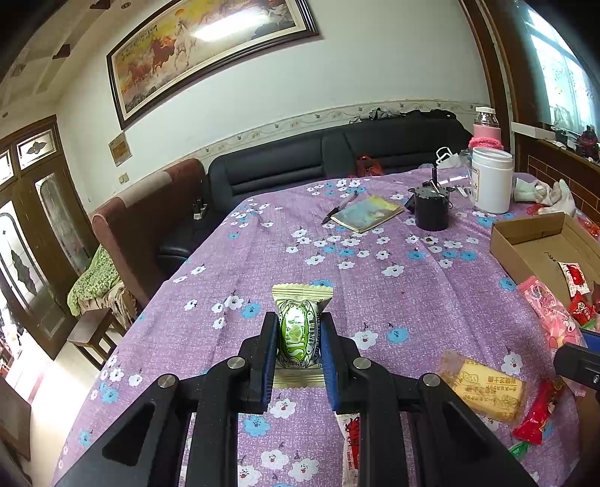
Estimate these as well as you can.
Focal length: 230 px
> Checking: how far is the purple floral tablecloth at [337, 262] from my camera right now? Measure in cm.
30.0
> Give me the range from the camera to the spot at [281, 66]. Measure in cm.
117.7
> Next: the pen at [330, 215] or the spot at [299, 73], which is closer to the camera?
pen at [330, 215]
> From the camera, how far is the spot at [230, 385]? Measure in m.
0.067
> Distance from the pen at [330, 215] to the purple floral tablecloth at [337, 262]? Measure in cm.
13.9
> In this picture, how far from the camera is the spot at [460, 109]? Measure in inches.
42.4
